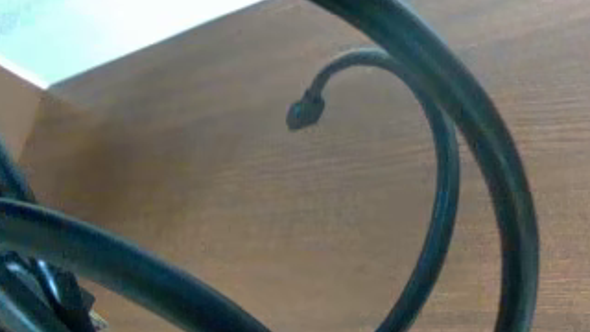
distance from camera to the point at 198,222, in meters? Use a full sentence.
The point at 198,222 sits 0.63 m from the camera.
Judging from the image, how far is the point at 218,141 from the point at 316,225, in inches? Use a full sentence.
The estimated distance from the point at 316,225 to the point at 218,141 is 8 in.
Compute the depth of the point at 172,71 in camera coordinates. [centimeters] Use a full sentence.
The camera is separated from the point at 172,71 by 80 cm.
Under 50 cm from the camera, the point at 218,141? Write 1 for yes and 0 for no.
0
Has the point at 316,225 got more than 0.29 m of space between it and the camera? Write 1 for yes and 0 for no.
1
